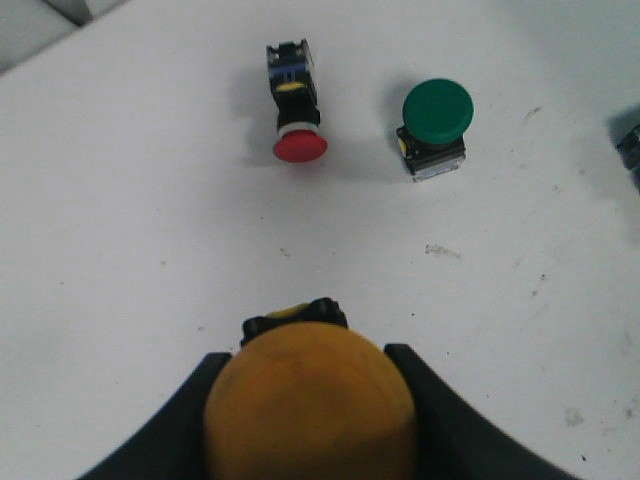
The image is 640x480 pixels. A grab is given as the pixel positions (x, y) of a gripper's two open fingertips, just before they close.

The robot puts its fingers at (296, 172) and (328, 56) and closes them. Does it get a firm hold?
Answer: Yes

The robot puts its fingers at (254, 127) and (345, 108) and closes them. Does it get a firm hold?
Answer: Yes

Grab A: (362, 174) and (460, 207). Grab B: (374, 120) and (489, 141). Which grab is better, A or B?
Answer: B

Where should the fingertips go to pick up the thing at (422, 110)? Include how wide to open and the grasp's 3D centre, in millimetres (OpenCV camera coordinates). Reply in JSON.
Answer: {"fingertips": [[382, 114], [481, 141]], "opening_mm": 59, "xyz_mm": [64, -53, 287]}

